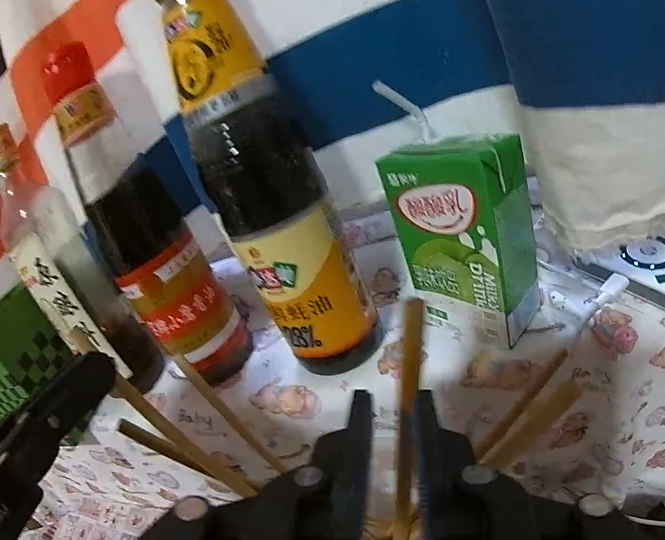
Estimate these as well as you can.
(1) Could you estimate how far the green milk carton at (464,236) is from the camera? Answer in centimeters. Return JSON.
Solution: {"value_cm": 17.4}
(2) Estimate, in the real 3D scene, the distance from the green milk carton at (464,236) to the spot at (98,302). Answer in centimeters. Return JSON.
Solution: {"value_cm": 26.6}
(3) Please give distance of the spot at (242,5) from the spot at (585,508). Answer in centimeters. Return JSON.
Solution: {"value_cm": 23.7}
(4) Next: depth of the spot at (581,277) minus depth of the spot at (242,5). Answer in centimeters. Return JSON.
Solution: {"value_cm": 3.4}
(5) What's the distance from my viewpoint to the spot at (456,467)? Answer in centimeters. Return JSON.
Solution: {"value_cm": 7.8}
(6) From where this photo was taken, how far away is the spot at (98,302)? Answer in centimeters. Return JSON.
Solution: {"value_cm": 26.4}
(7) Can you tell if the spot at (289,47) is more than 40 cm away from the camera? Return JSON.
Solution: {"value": false}
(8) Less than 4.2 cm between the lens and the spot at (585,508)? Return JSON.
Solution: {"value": false}
